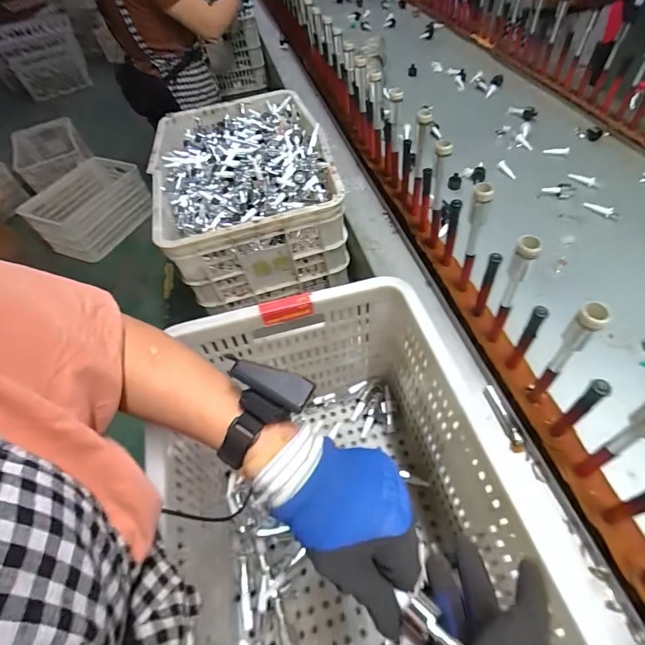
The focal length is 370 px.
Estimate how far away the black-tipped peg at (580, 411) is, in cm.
43.8
